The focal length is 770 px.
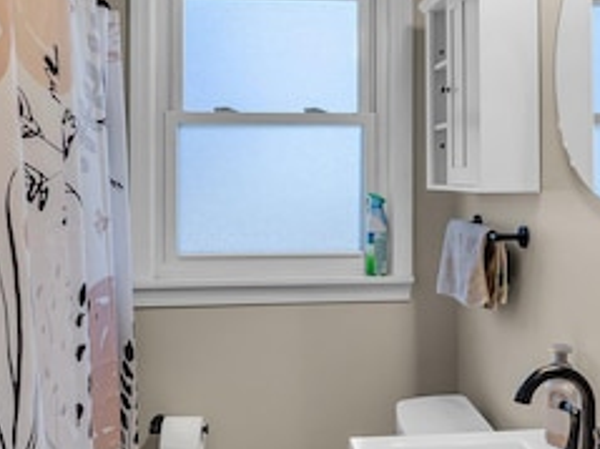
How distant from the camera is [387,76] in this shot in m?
2.41

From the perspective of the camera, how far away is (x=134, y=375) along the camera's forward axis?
88.6 inches

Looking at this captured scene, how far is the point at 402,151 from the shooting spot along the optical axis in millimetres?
2409

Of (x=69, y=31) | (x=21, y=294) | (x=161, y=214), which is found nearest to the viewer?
(x=21, y=294)

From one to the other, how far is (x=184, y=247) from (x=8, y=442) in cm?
141

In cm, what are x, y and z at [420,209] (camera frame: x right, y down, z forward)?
(39, -5, 245)

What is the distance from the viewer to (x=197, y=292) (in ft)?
7.89

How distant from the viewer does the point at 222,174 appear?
2499mm

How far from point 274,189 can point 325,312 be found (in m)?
0.43

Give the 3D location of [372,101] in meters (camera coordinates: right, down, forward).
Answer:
(0.24, -0.40, 2.47)

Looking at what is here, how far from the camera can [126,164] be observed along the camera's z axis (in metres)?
2.24

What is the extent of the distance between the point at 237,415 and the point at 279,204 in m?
0.66

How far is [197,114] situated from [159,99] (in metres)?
0.12

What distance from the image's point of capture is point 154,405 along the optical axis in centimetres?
243

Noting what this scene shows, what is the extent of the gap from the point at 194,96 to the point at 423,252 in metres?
0.88

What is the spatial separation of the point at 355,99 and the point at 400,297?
2.14 feet

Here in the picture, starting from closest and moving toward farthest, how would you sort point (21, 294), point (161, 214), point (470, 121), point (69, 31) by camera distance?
point (21, 294) → point (69, 31) → point (470, 121) → point (161, 214)

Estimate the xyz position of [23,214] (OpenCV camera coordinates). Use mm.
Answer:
(-397, -18, 1153)

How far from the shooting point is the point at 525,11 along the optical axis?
5.51 ft

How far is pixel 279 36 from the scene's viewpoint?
2.48 m

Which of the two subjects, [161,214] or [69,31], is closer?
[69,31]

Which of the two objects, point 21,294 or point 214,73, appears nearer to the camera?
point 21,294

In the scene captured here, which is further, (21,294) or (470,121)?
(470,121)
